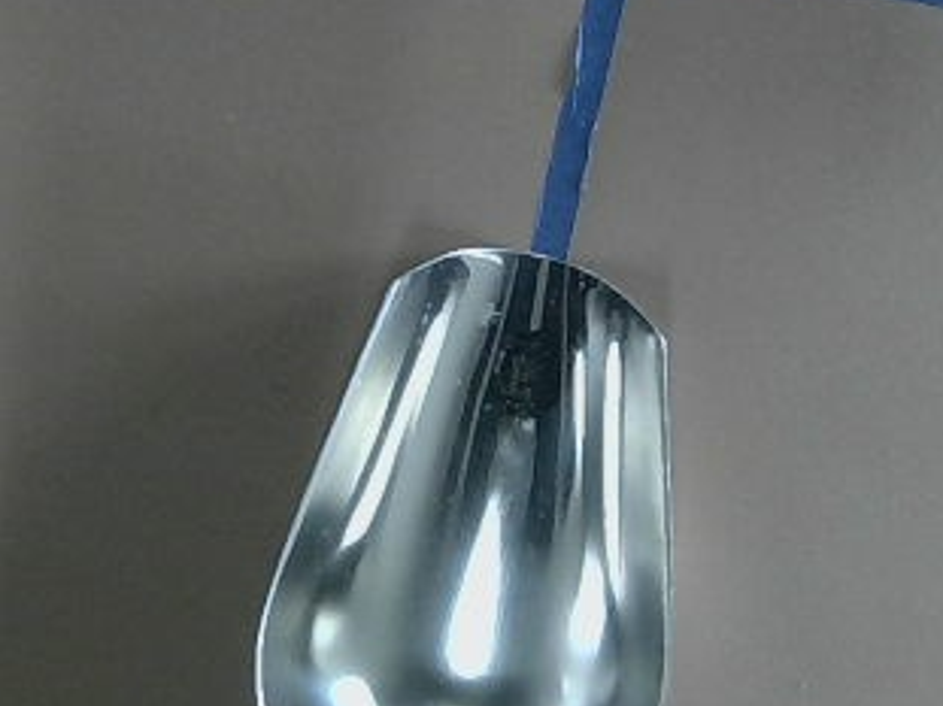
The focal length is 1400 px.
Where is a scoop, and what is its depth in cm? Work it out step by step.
Pixel: (459, 674)
Edge pixels: (265, 613), (668, 613)
Size in pixels = 668 - 265 = 403 px
Physical size ≈ 9.9 cm
Depth = focal length × physical size / size in pixels = 1400 × 9.9 / 403 = 34.4 cm
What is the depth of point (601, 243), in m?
0.37
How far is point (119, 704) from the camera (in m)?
0.37
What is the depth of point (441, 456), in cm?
34.6
